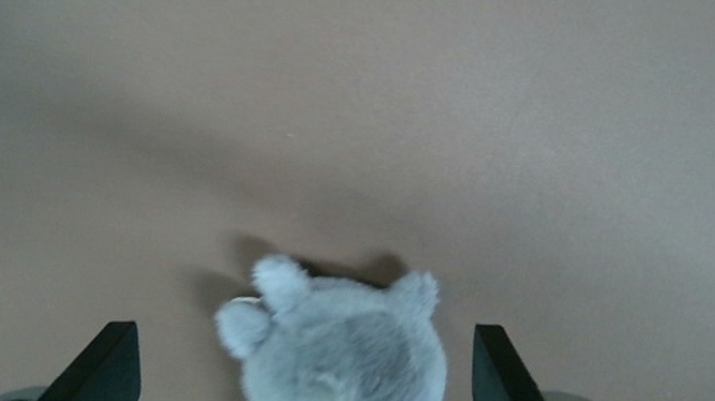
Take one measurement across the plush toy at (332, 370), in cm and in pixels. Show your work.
True size ≈ 9.3 cm
Opposite edges: (241, 370), (447, 370)
Size in pixels = 447 − 241 = 206 px
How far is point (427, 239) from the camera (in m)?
0.291
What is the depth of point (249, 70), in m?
0.262
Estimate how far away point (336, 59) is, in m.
0.267
